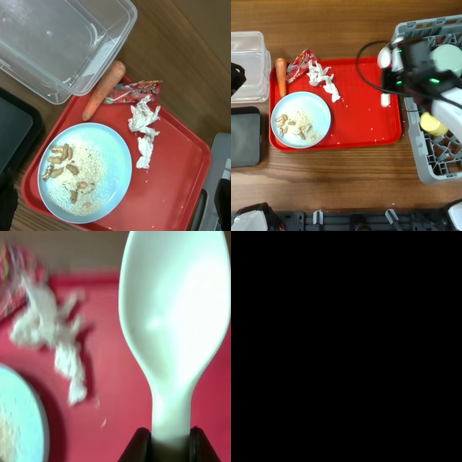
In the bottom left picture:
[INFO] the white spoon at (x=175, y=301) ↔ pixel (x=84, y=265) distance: 0.255 m
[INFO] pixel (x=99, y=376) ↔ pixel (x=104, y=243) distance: 0.162 m
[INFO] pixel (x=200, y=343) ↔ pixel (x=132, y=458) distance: 0.046 m
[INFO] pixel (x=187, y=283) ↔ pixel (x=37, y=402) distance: 0.247 m
